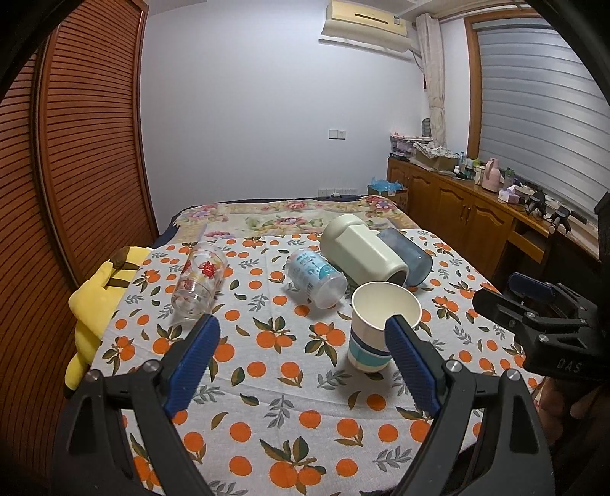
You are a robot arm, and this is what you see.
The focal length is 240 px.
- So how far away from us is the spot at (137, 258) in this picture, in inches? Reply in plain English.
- From the viewpoint of this photo, the spot at (137, 258) is 21.5 inches away.
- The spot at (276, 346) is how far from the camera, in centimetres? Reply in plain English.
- The range from the camera to the spot at (276, 346) is 26.1 centimetres.
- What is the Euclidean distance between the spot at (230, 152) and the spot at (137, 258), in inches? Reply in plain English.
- The 3D distance between the spot at (230, 152) and the spot at (137, 258) comes to 66.4 inches.
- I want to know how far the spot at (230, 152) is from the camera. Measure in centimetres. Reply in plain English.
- From where the picture was taken, the spot at (230, 152) is about 193.7 centimetres away.
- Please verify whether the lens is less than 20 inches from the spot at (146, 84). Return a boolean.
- false
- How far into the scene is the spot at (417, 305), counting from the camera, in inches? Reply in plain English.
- The spot at (417, 305) lies at roughly 8.1 inches from the camera.
